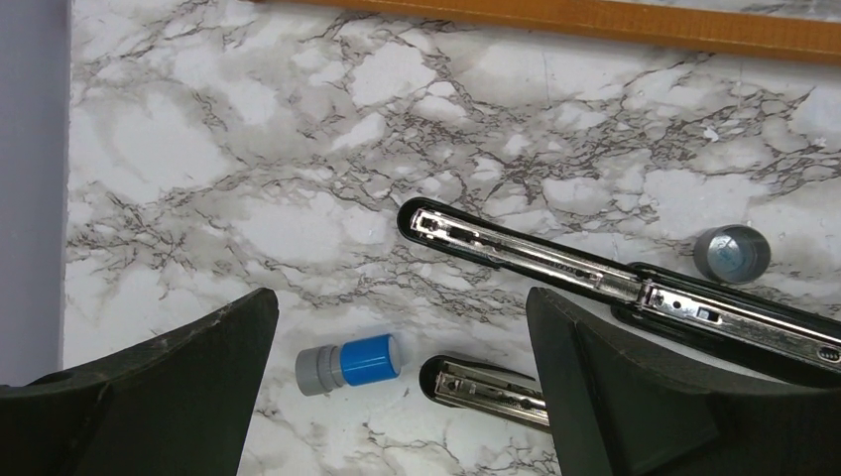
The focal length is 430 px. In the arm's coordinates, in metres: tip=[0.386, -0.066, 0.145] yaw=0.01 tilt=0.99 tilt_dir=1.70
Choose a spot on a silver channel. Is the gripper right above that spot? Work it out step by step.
Silver channel: at (533, 257)
Where the gripper would land: (448, 292)
Offset right in the picture: about 0.051 m
Offset up in the picture: about 0.018 m
Picture right, in the arm's axes = (cos(yaw), sin(yaw)) = (cos(0.01), sin(0.01)) = (1.000, 0.010)
Picture up, in the arm's axes = (-sin(yaw), cos(yaw)) = (-0.010, 1.000)
Move = offset right * picture right + offset up * picture up = 0.051 * (1.000, 0.010) + 0.018 * (-0.010, 1.000) = (0.051, 0.019) m
Goal = tip + move = (0.386, -0.066) + (0.051, 0.019) = (0.437, -0.047) m
Distance to move = sqrt(0.051^2 + 0.019^2) = 0.054 m
Lined up (within 0.02 m)? 0.054 >= 0.02, so no
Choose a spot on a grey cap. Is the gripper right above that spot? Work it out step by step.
Grey cap: at (319, 377)
Where the gripper would land: (448, 292)
Offset right in the picture: about -0.077 m
Offset up in the picture: about -0.051 m
Picture right, in the arm's axes = (cos(yaw), sin(yaw)) = (cos(0.01), sin(0.01)) = (1.000, 0.010)
Picture up, in the arm's axes = (-sin(yaw), cos(yaw)) = (-0.010, 1.000)
Move = offset right * picture right + offset up * picture up = -0.077 * (1.000, 0.010) + (-0.051) * (-0.010, 1.000) = (-0.076, -0.052) m
Goal = tip + move = (0.386, -0.066) + (-0.076, -0.052) = (0.310, -0.118) m
Distance to move = sqrt((-0.076)^2 + (-0.052)^2) = 0.092 m
Lined up (within 0.02 m)? 0.092 >= 0.02, so no
